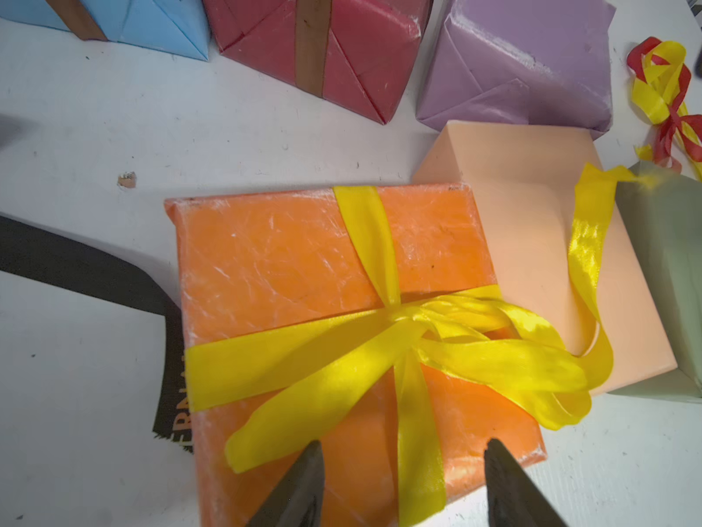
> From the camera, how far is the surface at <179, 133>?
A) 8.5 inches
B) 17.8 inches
A
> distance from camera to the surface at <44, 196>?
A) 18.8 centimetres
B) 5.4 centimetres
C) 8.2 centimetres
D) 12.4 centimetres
A
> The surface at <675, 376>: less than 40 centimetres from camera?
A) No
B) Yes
B
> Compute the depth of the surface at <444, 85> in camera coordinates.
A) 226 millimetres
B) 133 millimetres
A
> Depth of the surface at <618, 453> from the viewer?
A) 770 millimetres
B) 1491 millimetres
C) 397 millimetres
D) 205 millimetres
D
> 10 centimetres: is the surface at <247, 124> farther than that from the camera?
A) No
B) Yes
B
